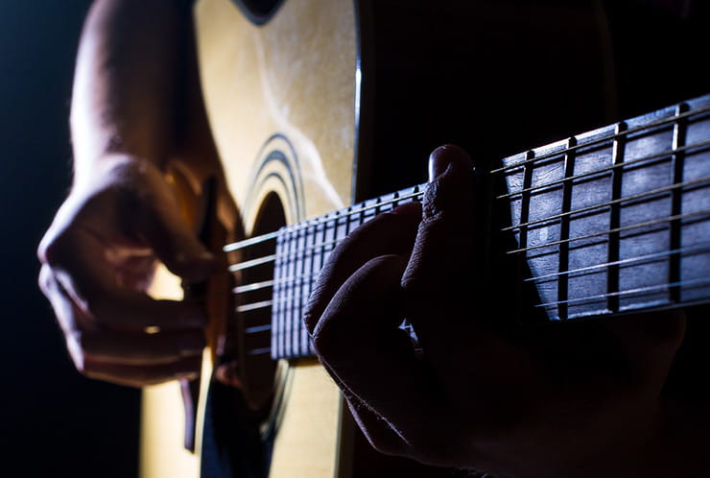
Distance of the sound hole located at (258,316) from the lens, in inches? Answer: 19.7 inches.
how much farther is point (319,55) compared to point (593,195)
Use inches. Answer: 6.9 inches.
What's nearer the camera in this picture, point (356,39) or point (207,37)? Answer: Point (356,39).
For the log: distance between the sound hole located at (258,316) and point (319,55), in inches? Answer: 4.9 inches.
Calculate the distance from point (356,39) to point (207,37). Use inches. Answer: 8.8 inches.
